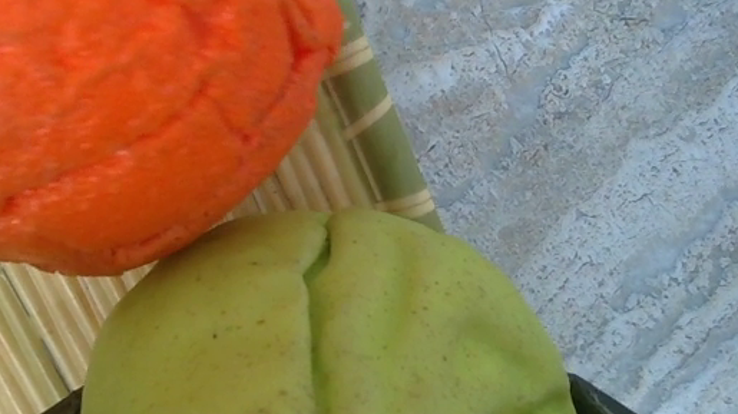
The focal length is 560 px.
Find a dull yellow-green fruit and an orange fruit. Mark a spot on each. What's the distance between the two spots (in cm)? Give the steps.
Dull yellow-green fruit: pixel (313, 378), depth: about 6.4 cm
Orange fruit: pixel (99, 36), depth: about 4.8 cm
Gap across the image: about 3.9 cm
Depth gap = 6.4 - 4.8 = 1.6 cm
Total distance = sqrt(gap across the image^2 + depth gap^2) = sqrt(3.9^2 + 1.6^2) = 4.2 cm
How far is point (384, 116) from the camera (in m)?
0.102
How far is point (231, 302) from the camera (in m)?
0.070
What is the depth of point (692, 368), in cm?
13.2
